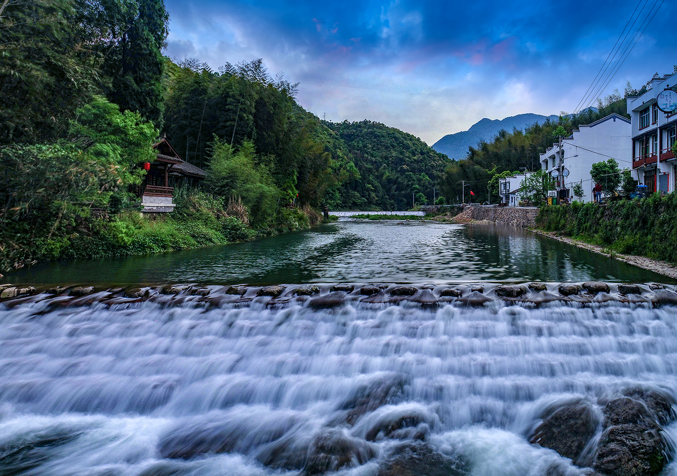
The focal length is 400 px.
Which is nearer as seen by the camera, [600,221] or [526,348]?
[526,348]

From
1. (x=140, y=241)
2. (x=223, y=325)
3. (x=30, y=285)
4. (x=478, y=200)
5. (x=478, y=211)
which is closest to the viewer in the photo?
(x=223, y=325)

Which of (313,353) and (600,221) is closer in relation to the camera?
(313,353)

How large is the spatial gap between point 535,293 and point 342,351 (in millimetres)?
4218

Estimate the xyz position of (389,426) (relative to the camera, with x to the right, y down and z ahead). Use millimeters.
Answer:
(622, 2290, 4891)

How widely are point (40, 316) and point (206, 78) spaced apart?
2664 cm

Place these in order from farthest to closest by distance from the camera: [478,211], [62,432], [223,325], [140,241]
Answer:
1. [478,211]
2. [140,241]
3. [223,325]
4. [62,432]

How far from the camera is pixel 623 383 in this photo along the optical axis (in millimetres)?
5570

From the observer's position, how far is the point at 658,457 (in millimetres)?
4043

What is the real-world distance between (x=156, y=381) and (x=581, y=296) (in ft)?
25.1

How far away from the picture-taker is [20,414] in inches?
213

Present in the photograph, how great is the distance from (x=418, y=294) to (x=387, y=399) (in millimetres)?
2985

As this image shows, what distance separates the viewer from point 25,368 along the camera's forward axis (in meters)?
6.30

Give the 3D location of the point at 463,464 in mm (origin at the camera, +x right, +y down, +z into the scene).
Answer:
(1342, 2422, 4316)

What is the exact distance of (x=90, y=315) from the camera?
25.1ft

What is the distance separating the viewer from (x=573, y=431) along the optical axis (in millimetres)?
4617

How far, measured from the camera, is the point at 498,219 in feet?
150

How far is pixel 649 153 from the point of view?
3150 centimetres

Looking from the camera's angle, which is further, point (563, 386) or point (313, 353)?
point (313, 353)

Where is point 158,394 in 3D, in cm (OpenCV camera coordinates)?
(-257, 223, 574)

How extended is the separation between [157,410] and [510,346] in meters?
5.36

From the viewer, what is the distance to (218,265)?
13.3 meters

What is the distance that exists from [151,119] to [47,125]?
7933mm
